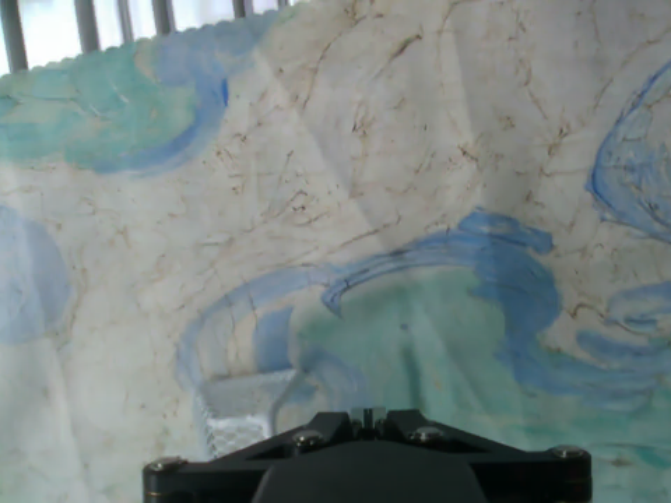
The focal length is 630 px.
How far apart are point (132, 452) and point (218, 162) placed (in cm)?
14.7

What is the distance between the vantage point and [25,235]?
31.9 centimetres

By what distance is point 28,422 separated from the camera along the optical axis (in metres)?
0.324

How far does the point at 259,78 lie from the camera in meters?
0.299

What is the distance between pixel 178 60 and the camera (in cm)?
30.4

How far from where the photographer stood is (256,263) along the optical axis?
304 millimetres

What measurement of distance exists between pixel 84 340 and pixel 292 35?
0.177 metres

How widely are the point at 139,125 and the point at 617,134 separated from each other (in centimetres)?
22.2

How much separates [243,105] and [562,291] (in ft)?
0.563

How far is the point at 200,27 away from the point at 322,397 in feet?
0.604

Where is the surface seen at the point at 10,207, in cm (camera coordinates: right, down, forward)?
(-15.7, -2.1, 32.0)

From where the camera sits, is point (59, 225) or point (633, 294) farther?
point (59, 225)

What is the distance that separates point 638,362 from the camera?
11.07 inches

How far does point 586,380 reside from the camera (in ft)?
0.935

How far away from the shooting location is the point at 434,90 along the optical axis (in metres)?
0.287

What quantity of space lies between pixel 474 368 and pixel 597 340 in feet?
0.188

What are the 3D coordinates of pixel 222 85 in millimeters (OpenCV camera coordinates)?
(-53, -78, 302)

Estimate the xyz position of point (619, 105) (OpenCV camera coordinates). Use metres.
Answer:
(0.127, -0.065, 0.276)

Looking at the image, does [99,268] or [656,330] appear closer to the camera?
[656,330]

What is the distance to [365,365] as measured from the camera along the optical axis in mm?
300
